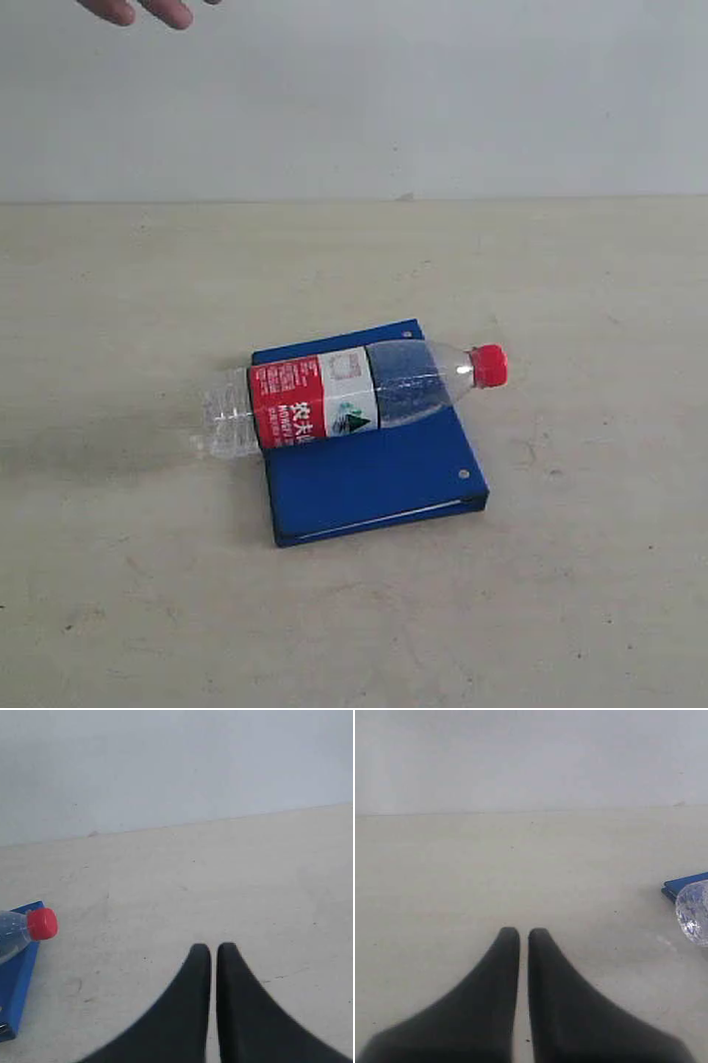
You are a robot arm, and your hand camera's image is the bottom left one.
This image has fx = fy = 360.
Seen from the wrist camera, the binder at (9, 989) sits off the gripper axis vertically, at 6.1in down.
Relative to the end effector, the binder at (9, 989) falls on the left.
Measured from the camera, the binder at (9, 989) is 13.7in away.
